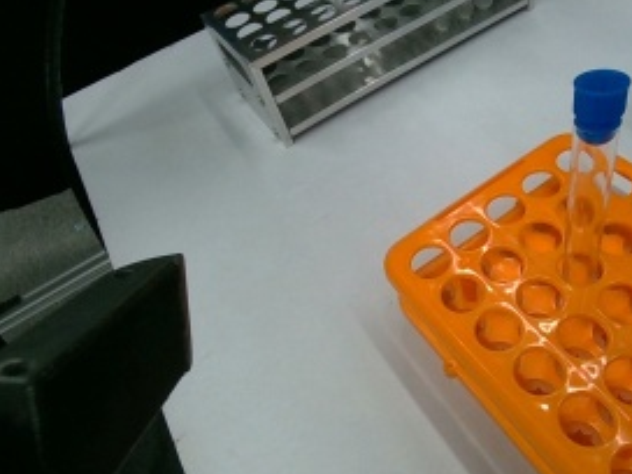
Input: Sharing only one half of the picture, right or left, which half would mostly show the blue cap at [598, 84]?
Output: Right
Input: Looking at this photo's reflection in a mirror, which side of the picture is the blue cap at [598, 84] on, right or left?
Output: Left
